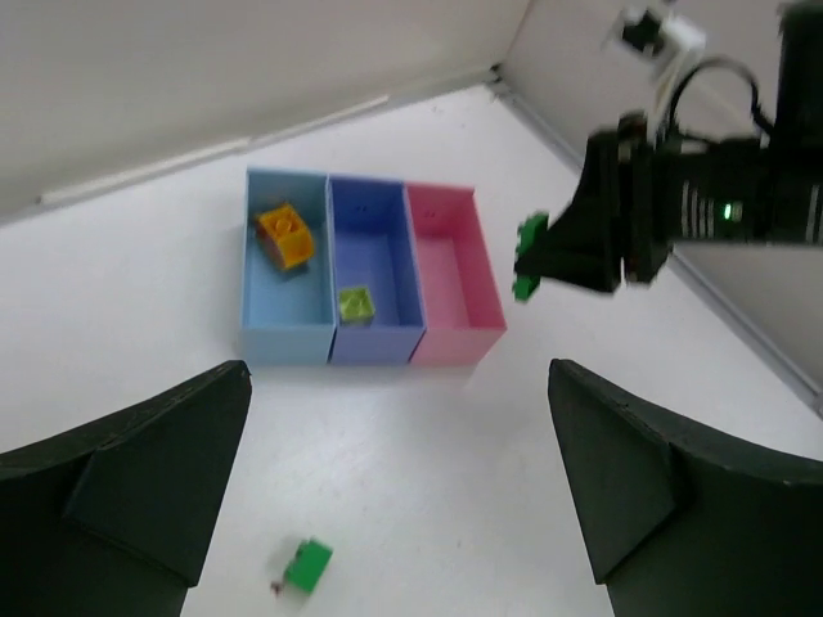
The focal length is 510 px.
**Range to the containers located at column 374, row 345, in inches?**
About 17.1 inches.

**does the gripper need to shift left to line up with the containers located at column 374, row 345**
Yes

